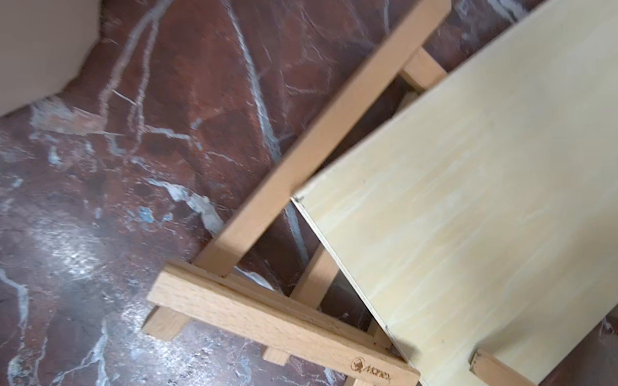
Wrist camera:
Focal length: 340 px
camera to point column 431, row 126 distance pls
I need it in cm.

22.5cm.

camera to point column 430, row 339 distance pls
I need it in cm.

25.8cm.

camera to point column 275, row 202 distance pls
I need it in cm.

22.2cm.

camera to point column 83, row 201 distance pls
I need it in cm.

23.9cm.

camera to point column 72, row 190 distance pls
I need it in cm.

23.8cm.

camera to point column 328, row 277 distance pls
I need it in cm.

25.1cm.

